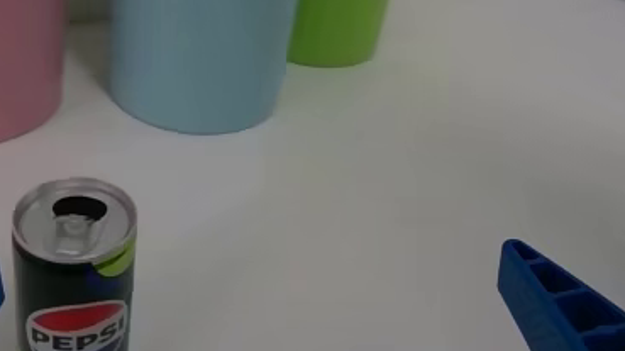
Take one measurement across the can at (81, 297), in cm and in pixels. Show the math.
Actual size ≈ 4.9 cm
Edges: (16, 297), (131, 297)
Size in the image = 131 - 16 = 115 px
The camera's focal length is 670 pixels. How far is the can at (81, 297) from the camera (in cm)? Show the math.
Distance = focal length × actual size / size in the image = 670 × 4.9 / 115 = 28.5 cm
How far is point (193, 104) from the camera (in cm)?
52.2
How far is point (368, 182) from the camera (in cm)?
50.8
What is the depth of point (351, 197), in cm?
48.8
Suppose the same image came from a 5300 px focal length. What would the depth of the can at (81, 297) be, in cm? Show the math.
Distance = focal length × actual size / size in the image = 5300 × 4.9 / 115 = 225.8 cm
